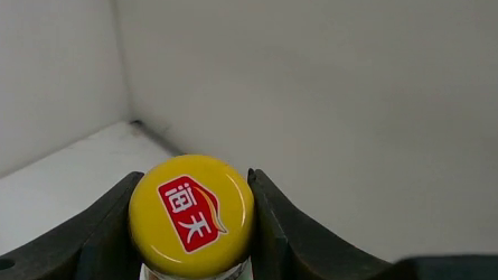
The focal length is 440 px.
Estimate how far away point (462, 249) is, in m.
0.482
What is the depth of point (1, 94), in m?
0.725
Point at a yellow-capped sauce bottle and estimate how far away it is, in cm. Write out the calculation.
Location: (193, 203)
Edge pixels: (142, 254), (248, 252)
Size in the image = √((248 − 142)² + (254 − 252)²) = 106 px
Physical size ≈ 2.6 cm
Depth = focal length × physical size ÷ size in the image = 440 × 2.6 ÷ 106 = 10.8 cm
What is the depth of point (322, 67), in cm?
52.0
